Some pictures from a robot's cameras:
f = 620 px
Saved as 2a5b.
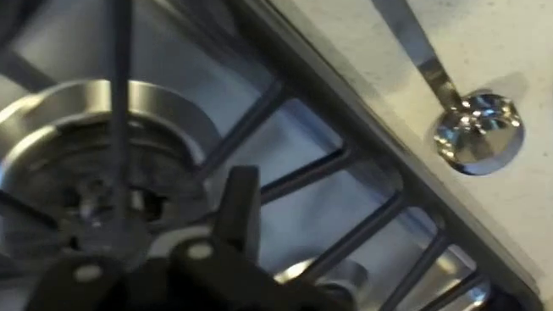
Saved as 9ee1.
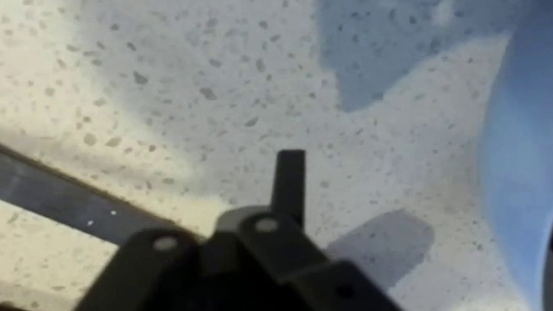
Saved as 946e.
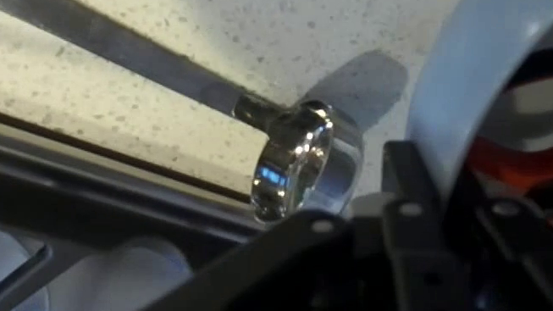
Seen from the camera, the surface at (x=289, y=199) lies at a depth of 259mm.
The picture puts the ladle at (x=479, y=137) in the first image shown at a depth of 414mm.
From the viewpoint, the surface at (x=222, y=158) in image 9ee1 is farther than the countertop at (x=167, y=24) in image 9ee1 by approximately 28mm.
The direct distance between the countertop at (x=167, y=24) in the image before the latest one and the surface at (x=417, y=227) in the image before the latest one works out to 121mm.
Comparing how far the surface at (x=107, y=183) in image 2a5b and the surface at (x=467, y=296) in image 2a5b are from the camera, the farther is the surface at (x=467, y=296) in image 2a5b.
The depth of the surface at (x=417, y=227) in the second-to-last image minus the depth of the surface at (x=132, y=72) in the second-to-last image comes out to 56mm.
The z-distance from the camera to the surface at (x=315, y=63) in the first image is 327mm.
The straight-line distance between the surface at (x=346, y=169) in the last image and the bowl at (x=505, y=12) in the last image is 135mm.
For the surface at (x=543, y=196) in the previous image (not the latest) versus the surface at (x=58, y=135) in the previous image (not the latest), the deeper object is the surface at (x=58, y=135) in the previous image (not the latest).
